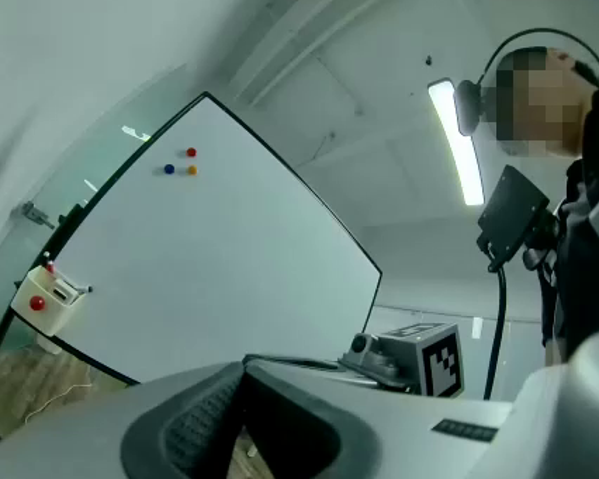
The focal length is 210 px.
Prompt: What's the distance to point [404, 198] from the camera position?
Response: Approx. 10.5 feet.

Prompt: Tell me how far into the scene point [318, 156] sits, measured from the camera.
Response: Approx. 9.8 feet.

Prompt: Tell me how much more distant point [422, 278] is than point [86, 343].
Response: Approx. 9.4 feet.

Prompt: Give the depth of point [366, 204] relative to the camera.
Response: Approx. 11.8 feet.

Prompt: How much distance lies between point [366, 204] and point [422, 278], point to point?
Response: Approx. 4.8 feet.

